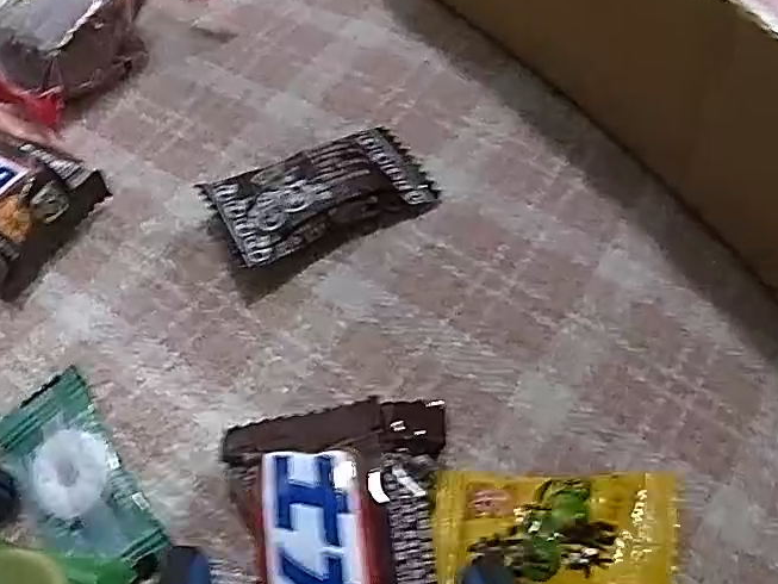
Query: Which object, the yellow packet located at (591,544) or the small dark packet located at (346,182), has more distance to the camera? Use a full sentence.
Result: Ranking the yellow packet located at (591,544) and the small dark packet located at (346,182) by depth, the farther comes out as the small dark packet.
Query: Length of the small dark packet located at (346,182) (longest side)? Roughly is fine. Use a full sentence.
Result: The real-world length of the small dark packet located at (346,182) comes to approximately 0.05 m.
